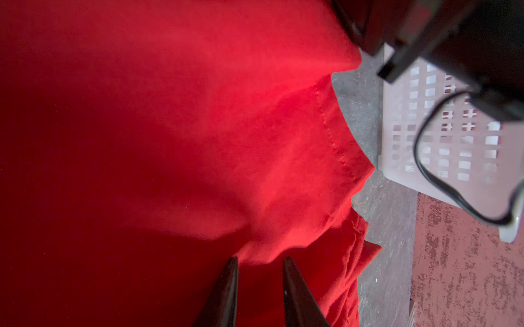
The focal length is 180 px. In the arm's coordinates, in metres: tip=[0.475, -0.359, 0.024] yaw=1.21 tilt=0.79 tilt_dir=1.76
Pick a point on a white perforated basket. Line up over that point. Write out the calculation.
White perforated basket: pixel (472, 151)
Where the gripper would land: (248, 260)
Error right in the picture ≈ 0.219 m
Error up in the picture ≈ 0.053 m
Picture right, in the arm's axes = (cos(yaw), sin(yaw)) = (cos(1.21), sin(1.21)) = (0.353, 0.936)
Picture up, in the arm's axes = (-sin(yaw), cos(yaw)) = (-0.936, 0.353)
Move = error right * picture right + error up * picture up = 0.219 * (0.353, 0.936) + 0.053 * (-0.936, 0.353) = (0.028, 0.224) m
New position = tip + move = (0.475, -0.359) + (0.028, 0.224) = (0.503, -0.135) m
Length of the move = sqrt(0.028^2 + 0.224^2) = 0.226 m
Lined up already (within 0.02 m)? 0.226 >= 0.02, so no
